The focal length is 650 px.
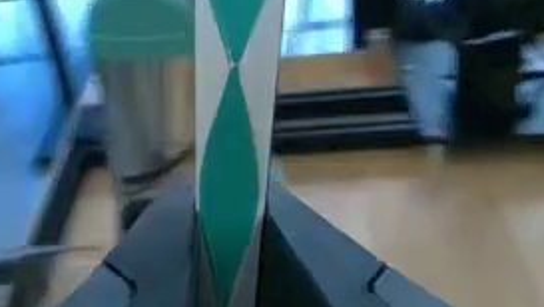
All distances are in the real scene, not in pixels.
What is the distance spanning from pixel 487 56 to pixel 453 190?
11.1 cm

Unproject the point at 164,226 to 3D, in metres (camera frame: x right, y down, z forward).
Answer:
(-0.015, 0.010, 0.087)

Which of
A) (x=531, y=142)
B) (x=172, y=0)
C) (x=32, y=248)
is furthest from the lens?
(x=531, y=142)

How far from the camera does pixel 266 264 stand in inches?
3.64

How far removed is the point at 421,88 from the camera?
0.627 metres

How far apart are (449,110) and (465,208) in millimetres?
105

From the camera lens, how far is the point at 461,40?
0.555m

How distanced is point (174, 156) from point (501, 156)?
0.299 m

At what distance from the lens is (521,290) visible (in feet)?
1.527

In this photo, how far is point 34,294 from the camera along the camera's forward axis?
1.535 ft

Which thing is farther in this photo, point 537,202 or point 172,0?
point 537,202

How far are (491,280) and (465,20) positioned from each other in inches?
7.96

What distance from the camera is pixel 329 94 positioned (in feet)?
2.097

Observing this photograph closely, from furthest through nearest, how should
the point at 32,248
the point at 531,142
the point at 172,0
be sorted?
the point at 531,142 > the point at 32,248 > the point at 172,0

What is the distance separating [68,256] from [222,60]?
45.2cm

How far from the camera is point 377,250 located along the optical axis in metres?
0.500

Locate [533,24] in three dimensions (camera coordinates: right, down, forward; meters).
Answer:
(0.193, -0.098, 0.518)

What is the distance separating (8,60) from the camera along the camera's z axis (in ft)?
8.919

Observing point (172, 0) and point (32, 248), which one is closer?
point (172, 0)

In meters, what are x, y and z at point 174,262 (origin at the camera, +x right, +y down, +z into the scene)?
(-0.012, 0.013, 0.076)

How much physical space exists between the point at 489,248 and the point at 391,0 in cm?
39.6

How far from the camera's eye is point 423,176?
1.838ft
